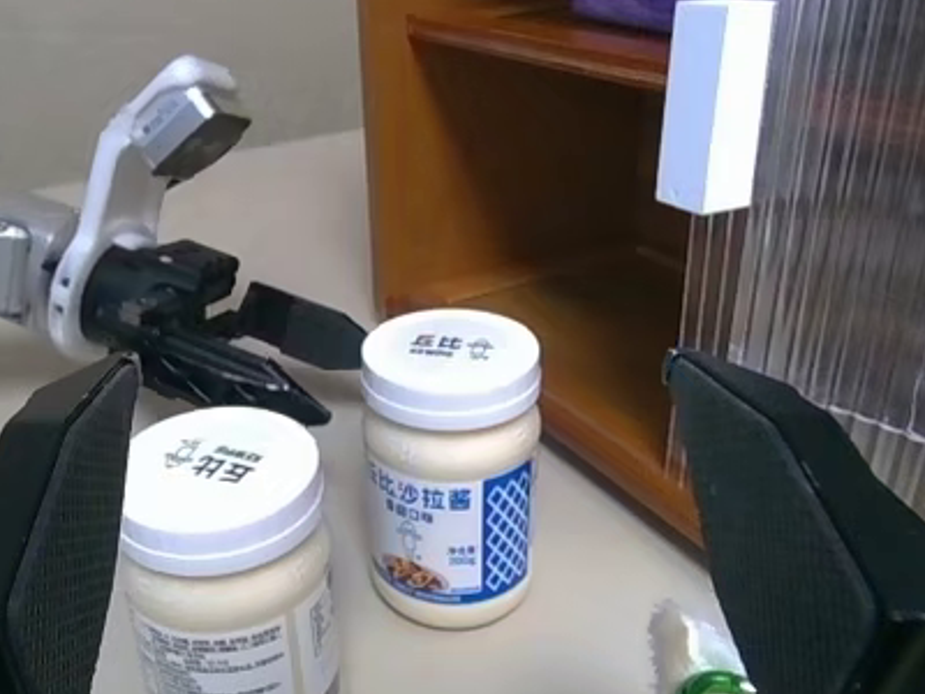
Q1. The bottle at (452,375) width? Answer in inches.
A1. Around 2.0 inches across.

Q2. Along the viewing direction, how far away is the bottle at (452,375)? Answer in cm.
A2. About 26.1 centimeters from the camera.

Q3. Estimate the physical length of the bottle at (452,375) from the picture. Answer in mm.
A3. Estimated 100 millimeters.

